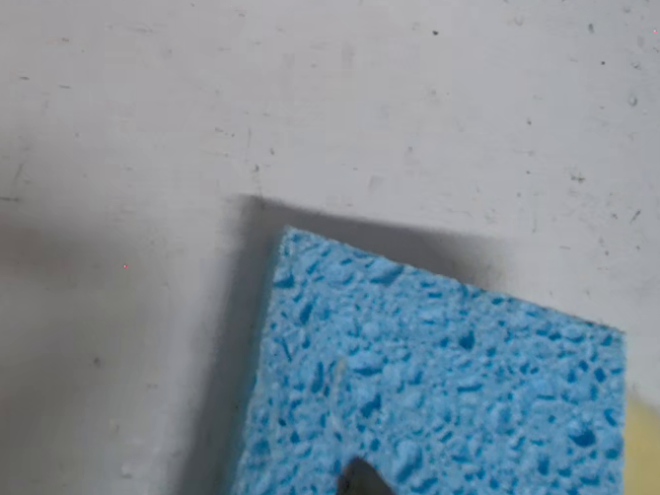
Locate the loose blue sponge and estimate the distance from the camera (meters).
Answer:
(417,404), 0.151 meters

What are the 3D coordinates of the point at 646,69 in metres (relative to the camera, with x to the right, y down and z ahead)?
(0.095, -0.055, 0.239)

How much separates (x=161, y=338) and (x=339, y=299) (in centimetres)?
3.7

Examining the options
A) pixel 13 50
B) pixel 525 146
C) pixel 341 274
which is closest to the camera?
pixel 13 50

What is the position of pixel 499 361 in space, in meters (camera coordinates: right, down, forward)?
(0.032, 0.020, 0.159)

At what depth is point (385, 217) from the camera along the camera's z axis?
173mm

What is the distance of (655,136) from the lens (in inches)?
9.40

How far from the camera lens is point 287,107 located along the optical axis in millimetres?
156

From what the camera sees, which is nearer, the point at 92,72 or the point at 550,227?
the point at 92,72

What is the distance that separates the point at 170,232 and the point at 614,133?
14.7 cm

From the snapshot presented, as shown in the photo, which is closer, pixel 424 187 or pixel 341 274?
pixel 341 274

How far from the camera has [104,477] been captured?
0.431ft

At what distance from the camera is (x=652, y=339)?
229mm

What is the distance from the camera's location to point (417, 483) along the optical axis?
0.149 metres

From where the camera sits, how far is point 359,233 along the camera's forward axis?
16.8 cm

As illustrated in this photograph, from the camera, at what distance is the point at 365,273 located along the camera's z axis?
0.149 m

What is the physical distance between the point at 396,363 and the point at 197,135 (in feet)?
0.193

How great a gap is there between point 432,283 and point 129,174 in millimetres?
67
